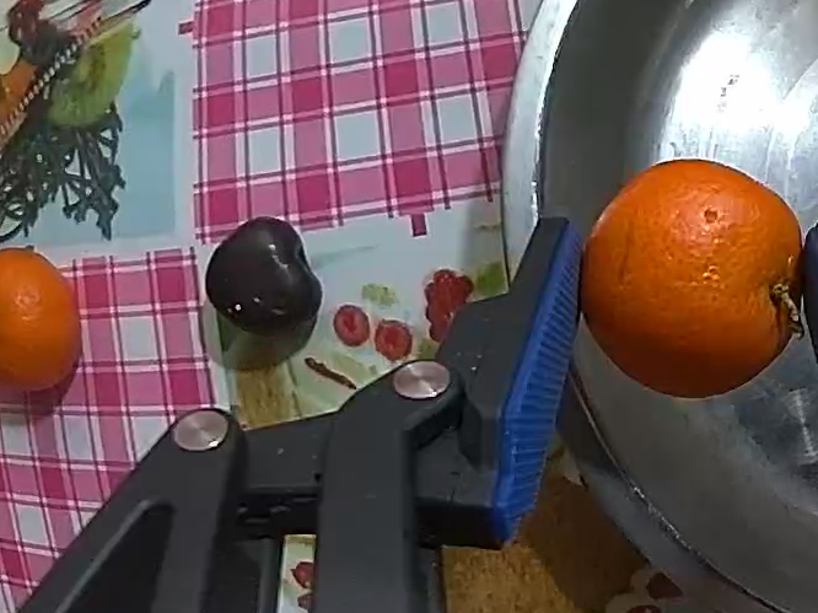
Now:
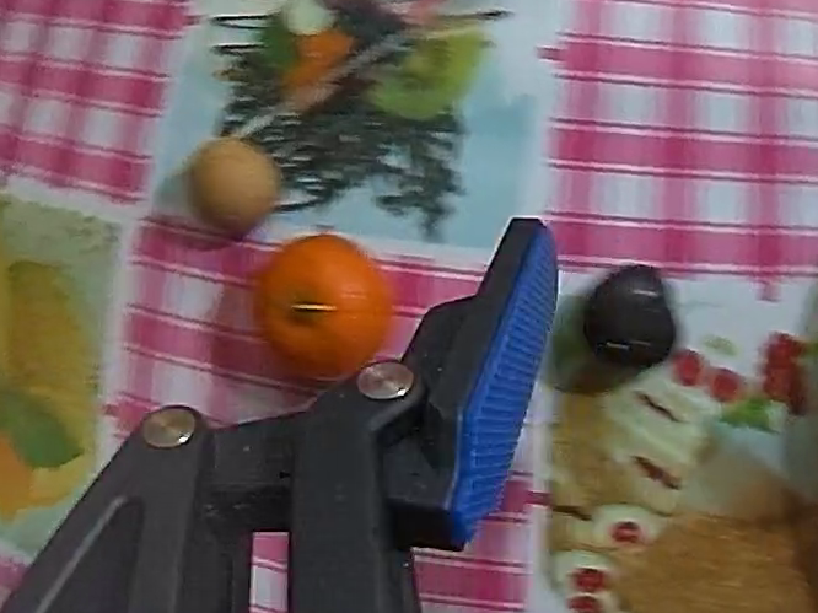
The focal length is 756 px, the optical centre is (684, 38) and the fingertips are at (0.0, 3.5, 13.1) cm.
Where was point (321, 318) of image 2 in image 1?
out of view
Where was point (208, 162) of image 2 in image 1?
out of view
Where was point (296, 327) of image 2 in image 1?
out of view
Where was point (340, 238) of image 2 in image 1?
[16, 249]
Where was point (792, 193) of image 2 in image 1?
[440, 108]
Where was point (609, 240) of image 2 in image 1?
[256, 200]
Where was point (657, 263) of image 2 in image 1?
[298, 214]
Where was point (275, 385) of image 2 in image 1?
[16, 409]
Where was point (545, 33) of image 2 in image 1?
[186, 8]
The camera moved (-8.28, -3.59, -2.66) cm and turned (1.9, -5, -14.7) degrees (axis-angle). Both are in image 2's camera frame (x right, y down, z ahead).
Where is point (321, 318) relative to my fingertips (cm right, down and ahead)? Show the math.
In image 1: out of view, so can't triangulate
Estimated depth ≈ 15.6 cm
Right of the camera ≈ -8.6 cm
Down from the camera ≈ 6.6 cm
From the fingertips = (right, down, depth) − fingertips = (-8.6, 6.6, 15.6) − (0.0, 3.5, 13.1) = (-8.6, 3.1, 2.5) cm
Would the fingertips close on that exact spot? no
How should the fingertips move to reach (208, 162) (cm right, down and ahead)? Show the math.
In image 1: out of view, so can't triangulate
Estimated depth ≈ 17.3 cm
Right of the camera ≈ -12.9 cm
Down from the camera ≈ 3.3 cm
From the fingertips = (right, down, depth) − fingertips = (-12.9, 3.3, 17.3) − (0.0, 3.5, 13.1) = (-12.9, -0.2, 4.2) cm
Would the fingertips close on that exact spot? no
